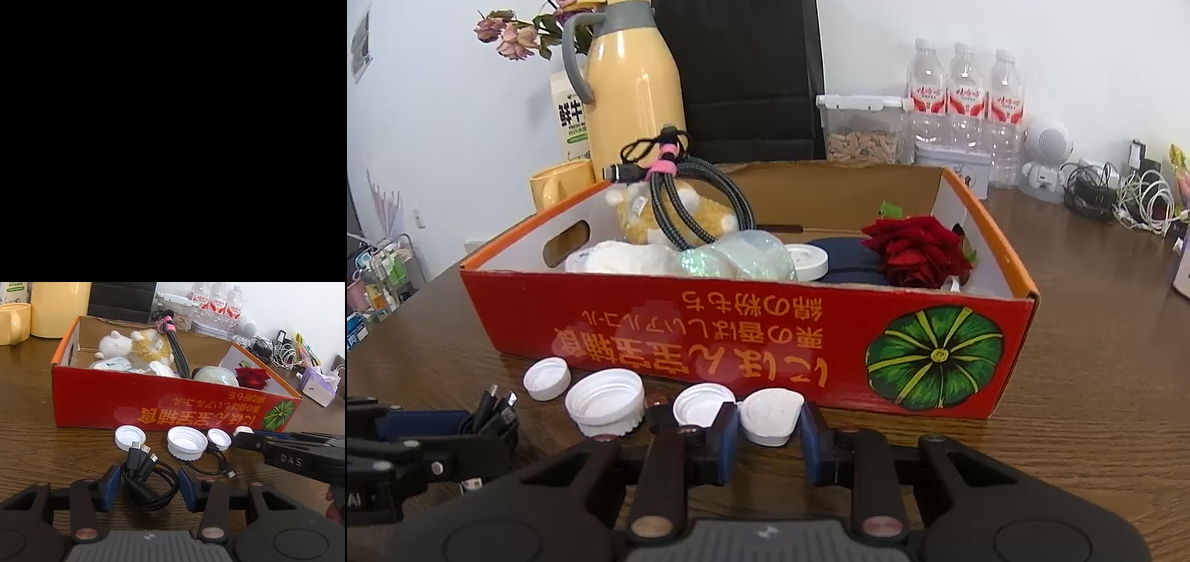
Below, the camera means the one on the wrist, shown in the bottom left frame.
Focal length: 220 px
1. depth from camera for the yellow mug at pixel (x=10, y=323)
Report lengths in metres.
0.283 metres
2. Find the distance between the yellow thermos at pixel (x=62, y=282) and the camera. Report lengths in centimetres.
32.9 centimetres
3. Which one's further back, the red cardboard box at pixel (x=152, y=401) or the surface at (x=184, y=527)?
The red cardboard box at pixel (x=152, y=401)
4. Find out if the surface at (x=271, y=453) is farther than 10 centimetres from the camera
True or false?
True
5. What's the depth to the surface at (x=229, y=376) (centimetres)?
25.4 centimetres
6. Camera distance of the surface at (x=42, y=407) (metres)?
0.222 metres
